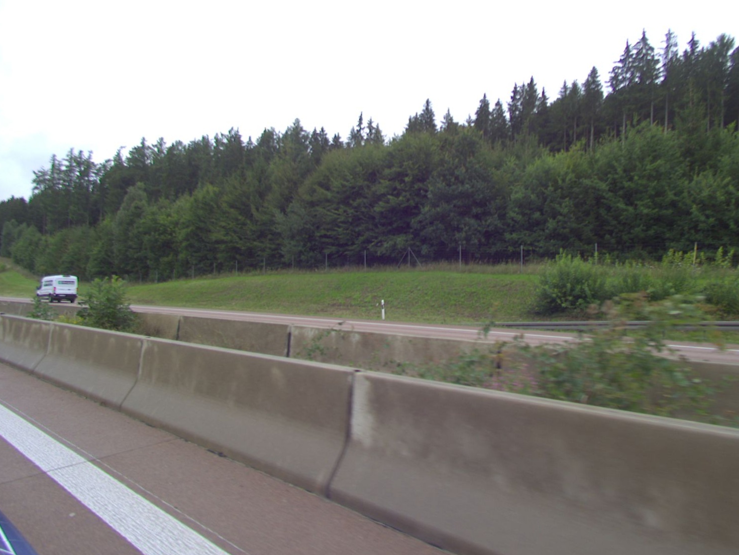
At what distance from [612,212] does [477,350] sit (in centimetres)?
2547

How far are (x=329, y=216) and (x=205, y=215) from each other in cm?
2714

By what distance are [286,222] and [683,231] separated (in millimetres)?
34515

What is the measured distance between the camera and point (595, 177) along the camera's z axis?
32421mm

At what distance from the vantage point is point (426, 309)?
31.0m

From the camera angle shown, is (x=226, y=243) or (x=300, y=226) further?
(x=226, y=243)

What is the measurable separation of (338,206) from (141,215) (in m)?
45.0

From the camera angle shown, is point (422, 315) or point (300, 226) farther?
point (300, 226)

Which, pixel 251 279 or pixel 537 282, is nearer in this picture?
pixel 537 282

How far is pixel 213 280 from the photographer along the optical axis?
195 ft

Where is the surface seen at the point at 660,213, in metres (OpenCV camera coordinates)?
(18.21, -3.91, 30.47)

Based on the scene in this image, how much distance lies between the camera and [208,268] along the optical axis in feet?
218

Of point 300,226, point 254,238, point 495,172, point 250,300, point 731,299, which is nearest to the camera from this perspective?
point 731,299

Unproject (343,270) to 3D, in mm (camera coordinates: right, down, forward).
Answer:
(-2412, -652, 45460)

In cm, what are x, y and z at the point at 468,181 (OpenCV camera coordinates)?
(755, -710, 3749)

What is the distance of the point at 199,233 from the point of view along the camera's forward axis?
66.5 meters

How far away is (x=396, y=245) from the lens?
4260 centimetres

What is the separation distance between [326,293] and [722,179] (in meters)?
28.2

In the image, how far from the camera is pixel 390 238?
140 ft

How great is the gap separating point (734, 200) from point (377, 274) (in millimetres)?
24853

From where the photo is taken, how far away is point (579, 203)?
34.9m

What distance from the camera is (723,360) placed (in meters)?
10.7

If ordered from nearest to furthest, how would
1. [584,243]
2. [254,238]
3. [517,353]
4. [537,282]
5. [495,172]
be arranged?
[517,353] < [537,282] < [584,243] < [495,172] < [254,238]
